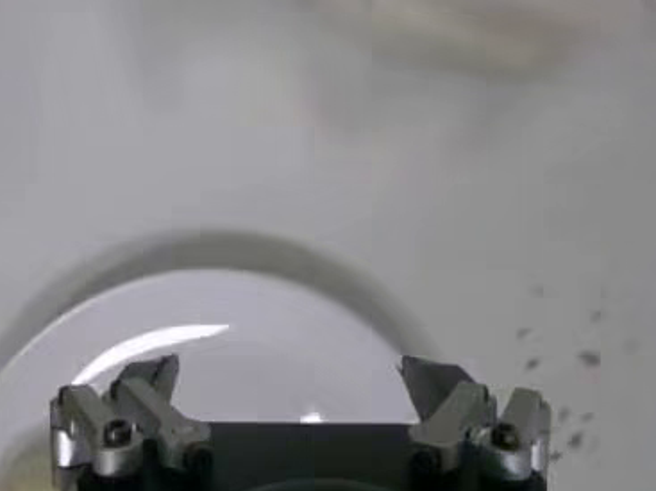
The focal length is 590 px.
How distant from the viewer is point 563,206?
425 mm

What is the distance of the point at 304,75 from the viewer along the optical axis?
393 mm

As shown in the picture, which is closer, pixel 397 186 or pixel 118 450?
pixel 118 450

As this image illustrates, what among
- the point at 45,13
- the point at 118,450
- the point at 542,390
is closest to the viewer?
the point at 118,450

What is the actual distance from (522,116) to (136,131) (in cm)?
26.2

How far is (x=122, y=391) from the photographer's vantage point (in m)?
0.17

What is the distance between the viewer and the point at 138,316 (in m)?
0.36

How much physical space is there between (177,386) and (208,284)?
0.224 feet

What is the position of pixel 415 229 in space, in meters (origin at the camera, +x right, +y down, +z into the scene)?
(0.057, -0.011, 0.405)

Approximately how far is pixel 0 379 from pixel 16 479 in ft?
0.20

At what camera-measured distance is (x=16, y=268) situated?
0.35m

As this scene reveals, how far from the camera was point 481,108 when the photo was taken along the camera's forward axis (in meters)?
0.41

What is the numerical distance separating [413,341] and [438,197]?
0.10 meters

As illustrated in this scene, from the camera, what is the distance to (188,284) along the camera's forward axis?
14.16 inches

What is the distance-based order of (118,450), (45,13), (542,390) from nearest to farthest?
1. (118,450)
2. (45,13)
3. (542,390)

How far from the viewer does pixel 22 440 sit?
1.133 feet

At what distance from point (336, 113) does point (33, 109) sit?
0.20 metres

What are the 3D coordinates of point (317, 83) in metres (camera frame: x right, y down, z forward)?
(-0.008, -0.108, 0.395)

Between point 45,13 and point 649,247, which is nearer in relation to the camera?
point 45,13

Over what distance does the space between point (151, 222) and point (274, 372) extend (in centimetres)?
12.5

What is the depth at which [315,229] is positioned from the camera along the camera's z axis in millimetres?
392

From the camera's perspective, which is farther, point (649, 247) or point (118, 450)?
point (649, 247)

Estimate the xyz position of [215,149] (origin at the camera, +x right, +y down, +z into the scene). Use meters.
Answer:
(-0.074, -0.063, 0.381)
